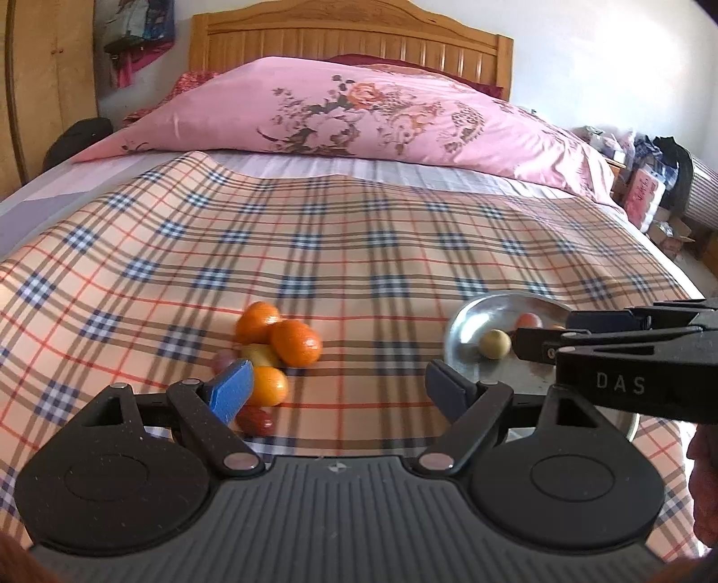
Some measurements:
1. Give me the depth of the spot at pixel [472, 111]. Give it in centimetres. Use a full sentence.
The scene depth at the spot at pixel [472, 111] is 82.3 cm.
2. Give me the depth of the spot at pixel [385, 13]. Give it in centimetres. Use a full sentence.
The scene depth at the spot at pixel [385, 13] is 145.7 cm.
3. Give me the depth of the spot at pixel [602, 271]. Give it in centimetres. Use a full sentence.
The scene depth at the spot at pixel [602, 271] is 38.6 cm.
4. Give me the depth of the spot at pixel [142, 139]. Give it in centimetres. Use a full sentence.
The scene depth at the spot at pixel [142, 139] is 73.3 cm.
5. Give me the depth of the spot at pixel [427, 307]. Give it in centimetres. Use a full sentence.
The scene depth at the spot at pixel [427, 307] is 34.0 cm.
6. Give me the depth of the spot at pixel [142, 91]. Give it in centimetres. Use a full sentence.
The scene depth at the spot at pixel [142, 91] is 169.9 cm.
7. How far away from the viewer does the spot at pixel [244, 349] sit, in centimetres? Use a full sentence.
From where the picture was taken, the spot at pixel [244, 349] is about 26.6 cm away.
